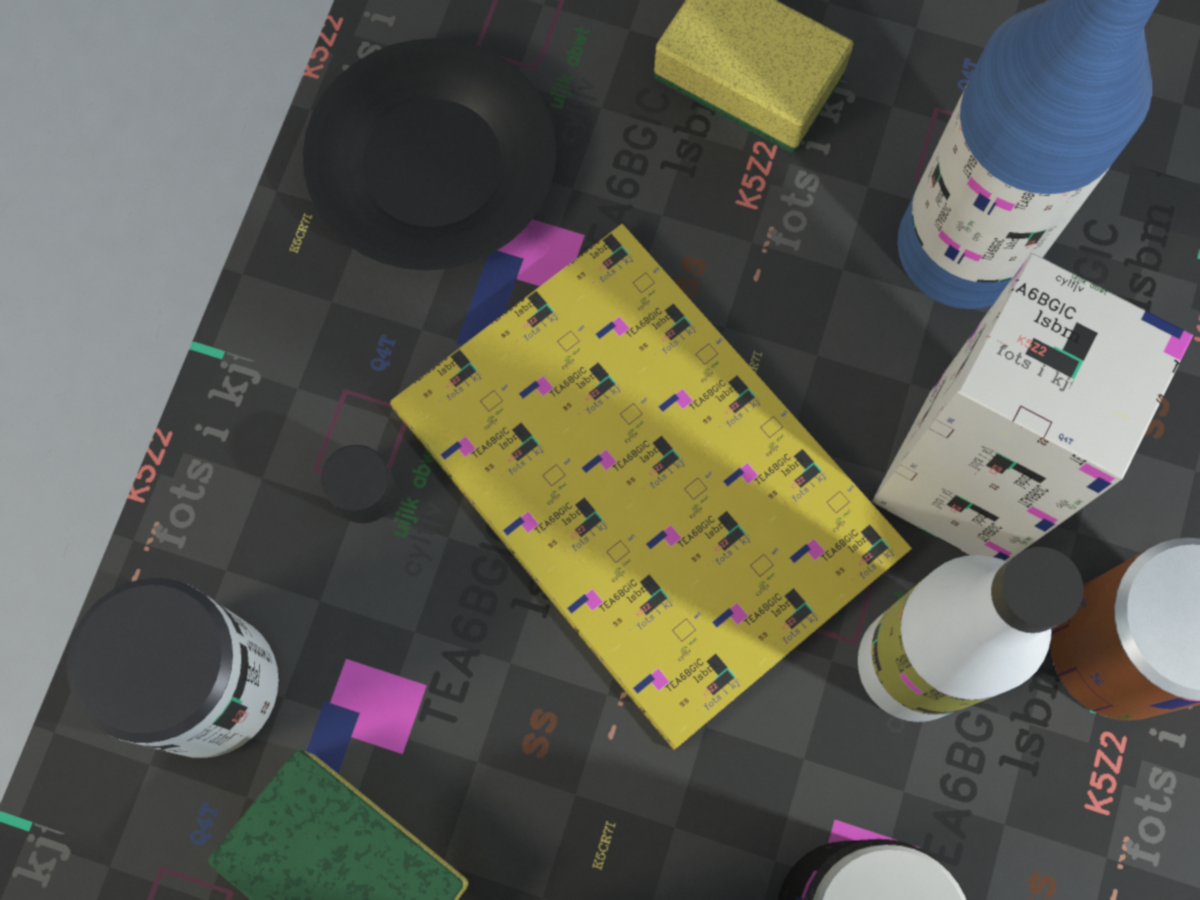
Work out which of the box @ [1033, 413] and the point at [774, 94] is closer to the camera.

the box @ [1033, 413]

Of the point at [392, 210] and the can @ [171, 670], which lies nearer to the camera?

the can @ [171, 670]

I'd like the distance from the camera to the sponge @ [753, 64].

32.9 inches

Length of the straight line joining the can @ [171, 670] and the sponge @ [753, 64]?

17.5 inches

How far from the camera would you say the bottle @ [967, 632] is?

24.2 inches

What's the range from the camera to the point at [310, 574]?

31.4 inches

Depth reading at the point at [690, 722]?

30.2 inches

